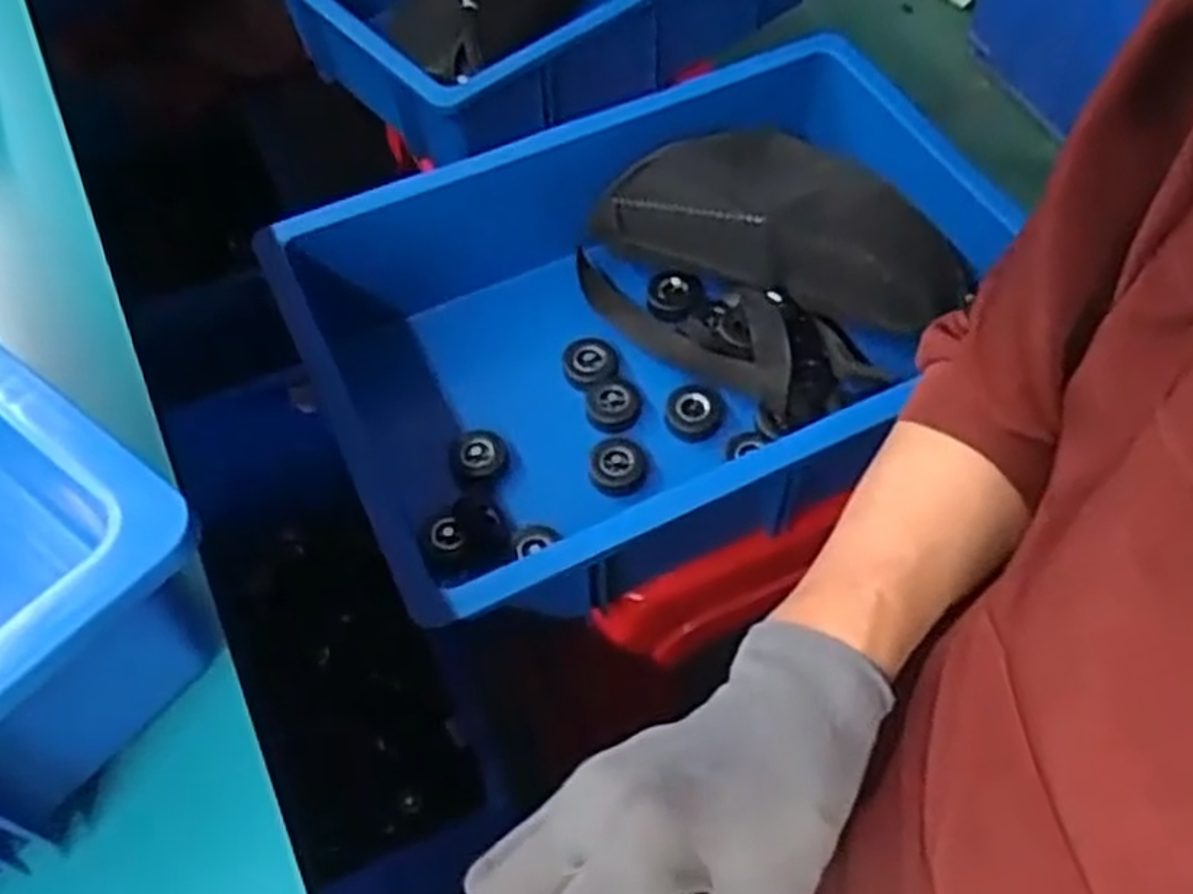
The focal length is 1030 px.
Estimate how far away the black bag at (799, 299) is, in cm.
70.8
